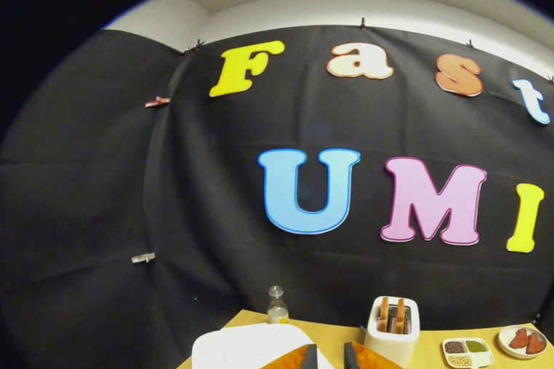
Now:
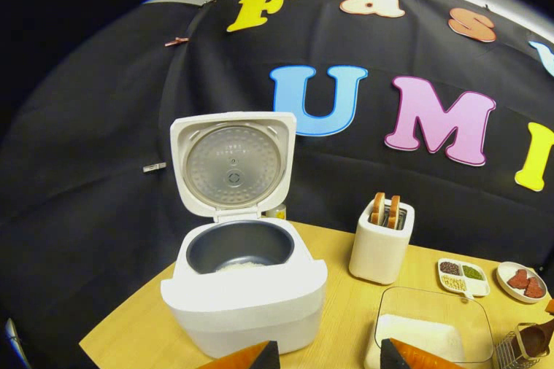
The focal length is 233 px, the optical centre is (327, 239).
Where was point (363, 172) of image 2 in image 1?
[361, 267]
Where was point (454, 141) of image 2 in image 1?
[448, 224]
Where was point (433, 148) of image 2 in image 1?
[428, 235]
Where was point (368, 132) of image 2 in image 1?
[363, 224]
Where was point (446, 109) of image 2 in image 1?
[439, 190]
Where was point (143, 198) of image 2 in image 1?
[135, 291]
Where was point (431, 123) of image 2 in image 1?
[425, 209]
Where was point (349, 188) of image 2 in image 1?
[347, 280]
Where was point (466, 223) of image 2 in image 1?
[463, 299]
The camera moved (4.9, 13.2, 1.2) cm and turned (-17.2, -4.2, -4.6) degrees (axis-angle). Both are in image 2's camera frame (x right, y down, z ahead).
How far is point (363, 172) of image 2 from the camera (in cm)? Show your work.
Match in image 1: (361, 267)
Lens distortion: too large to triangulate
Estimated depth ≈ 72.0 cm
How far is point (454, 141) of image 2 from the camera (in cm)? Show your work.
Match in image 1: (448, 224)
Lens distortion: too large to triangulate
Estimated depth ≈ 59.6 cm
